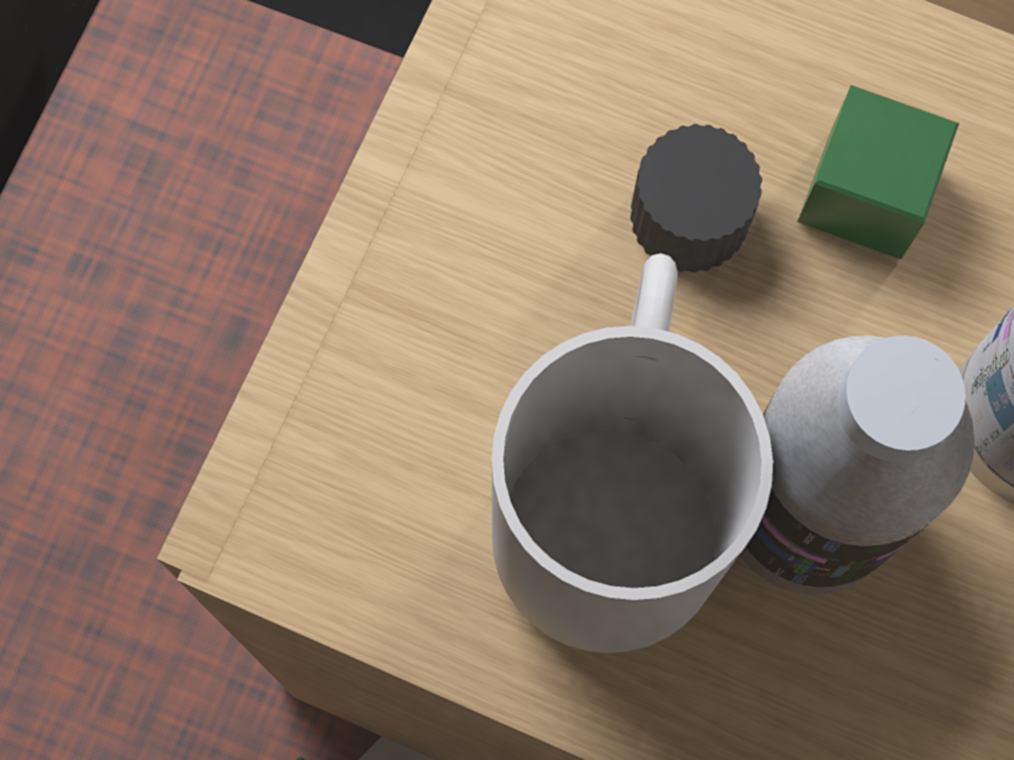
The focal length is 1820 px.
- more remote of the mug near (x=626, y=479) and the bottle near (x=859, y=459): The mug
- the cap near (x=695, y=197) depth value: 593mm
- the point at (x=677, y=326) camera range: 614mm
- depth to the cube near (x=878, y=172): 589mm
- depth reading for the point at (x=934, y=680): 582mm
- the point at (x=40, y=133) farther than the point at (x=683, y=209) by: 430mm
- range to the point at (x=469, y=114): 634mm
